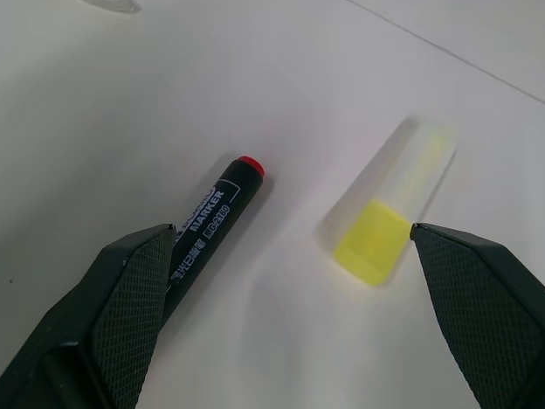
The distance from the camera to the highlighter at 387,219 is 181 millimetres.
Of the spot at pixel 300,256 and the spot at pixel 291,362, the lower depth value goes to the spot at pixel 291,362.
The segment joining the red marker at 204,228 and the highlighter at 387,219 has a length of 96 millimetres.
From the viewpoint of this photo, the spot at pixel 245,176 is 159 millimetres away.
The red marker at 204,228 has a depth from the camera of 144 millimetres.
The segment joining the spot at pixel 502,287 and the spot at pixel 291,362 has a length of 96 millimetres.
The extra depth of the spot at pixel 102,12 over the spot at pixel 502,287 is 150 millimetres.
When the spot at pixel 217,259 and the spot at pixel 455,196 are compared by camera distance, the farther is the spot at pixel 455,196.
